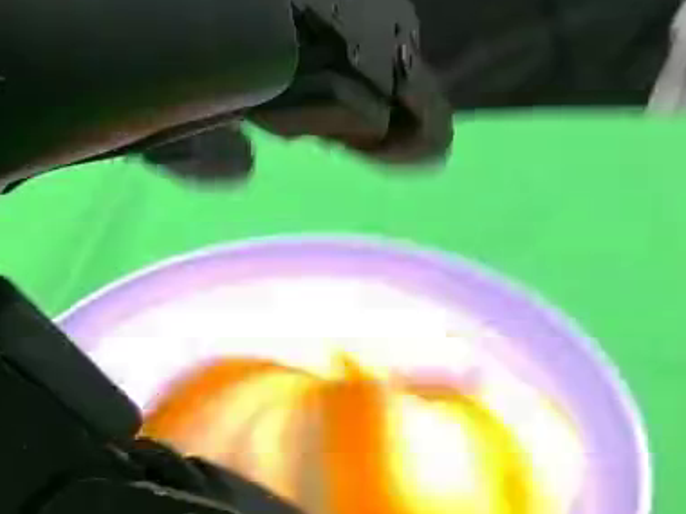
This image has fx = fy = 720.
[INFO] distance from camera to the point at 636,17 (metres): 0.894
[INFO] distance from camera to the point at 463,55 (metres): 0.923
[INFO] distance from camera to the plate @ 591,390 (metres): 0.229
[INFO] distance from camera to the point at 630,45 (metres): 0.913
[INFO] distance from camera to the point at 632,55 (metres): 0.919
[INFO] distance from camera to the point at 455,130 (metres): 0.465
